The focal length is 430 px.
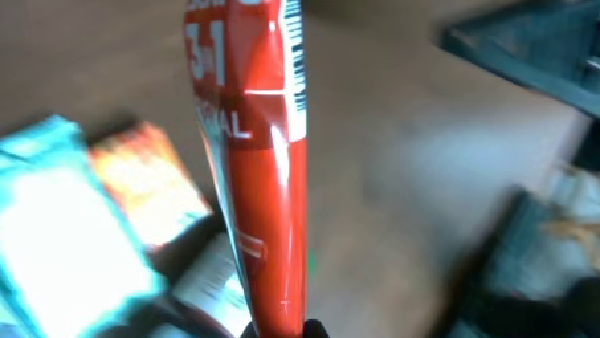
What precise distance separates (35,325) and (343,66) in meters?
0.349

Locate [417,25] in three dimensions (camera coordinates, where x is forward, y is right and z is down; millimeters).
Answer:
(531, 141, -172)

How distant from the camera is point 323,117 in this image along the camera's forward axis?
42.4 centimetres

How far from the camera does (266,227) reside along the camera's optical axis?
6.3cm

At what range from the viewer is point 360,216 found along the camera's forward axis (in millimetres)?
437

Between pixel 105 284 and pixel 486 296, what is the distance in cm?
40.8

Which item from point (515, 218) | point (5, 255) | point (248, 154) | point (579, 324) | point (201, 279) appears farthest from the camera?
point (515, 218)

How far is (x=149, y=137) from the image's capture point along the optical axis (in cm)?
29.3

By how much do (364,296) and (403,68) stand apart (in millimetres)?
260

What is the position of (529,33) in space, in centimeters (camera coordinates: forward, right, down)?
(21.9, 11.3, -6.7)

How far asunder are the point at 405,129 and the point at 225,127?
1.489ft

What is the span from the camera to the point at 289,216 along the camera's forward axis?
0.208ft

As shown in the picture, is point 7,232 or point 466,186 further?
point 466,186

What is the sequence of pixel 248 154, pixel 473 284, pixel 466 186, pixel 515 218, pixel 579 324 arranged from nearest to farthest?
1. pixel 248 154
2. pixel 579 324
3. pixel 473 284
4. pixel 466 186
5. pixel 515 218

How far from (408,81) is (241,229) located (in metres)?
0.476

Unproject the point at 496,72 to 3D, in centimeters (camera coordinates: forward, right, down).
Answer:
(23.0, 10.2, -5.0)

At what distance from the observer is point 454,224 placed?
1.730 feet

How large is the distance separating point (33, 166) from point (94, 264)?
0.071 m

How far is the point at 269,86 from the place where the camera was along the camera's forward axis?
0.058m

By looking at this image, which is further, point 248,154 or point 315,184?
point 315,184

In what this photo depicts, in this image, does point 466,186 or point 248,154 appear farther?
point 466,186

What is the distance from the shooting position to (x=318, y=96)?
42.4 cm

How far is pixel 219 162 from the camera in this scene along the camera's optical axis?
0.208 ft
